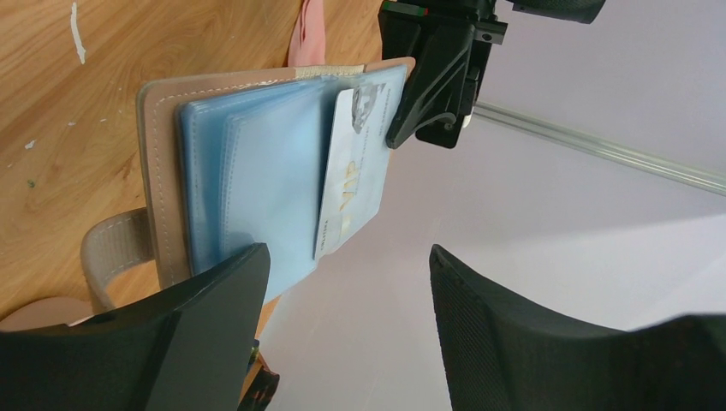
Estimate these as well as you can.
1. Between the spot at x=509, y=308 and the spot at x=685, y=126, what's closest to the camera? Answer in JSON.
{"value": "spot at x=509, y=308"}
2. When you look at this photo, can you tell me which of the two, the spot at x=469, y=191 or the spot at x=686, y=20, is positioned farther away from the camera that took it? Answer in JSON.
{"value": "spot at x=469, y=191"}
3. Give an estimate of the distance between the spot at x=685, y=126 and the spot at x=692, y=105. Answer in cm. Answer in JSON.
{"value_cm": 5.5}
